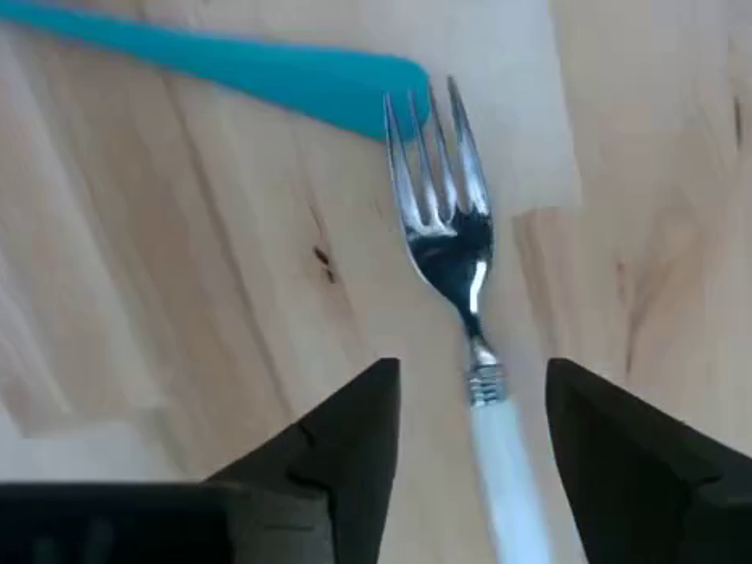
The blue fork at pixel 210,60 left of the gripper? yes
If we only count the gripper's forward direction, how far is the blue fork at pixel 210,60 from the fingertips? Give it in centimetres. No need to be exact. 5 cm from the fingertips.
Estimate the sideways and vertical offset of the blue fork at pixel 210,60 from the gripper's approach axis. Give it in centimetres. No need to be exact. It's 7 cm left and 6 cm up in the gripper's frame.
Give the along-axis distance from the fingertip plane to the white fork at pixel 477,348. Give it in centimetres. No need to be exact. 4 cm in the pointing direction.
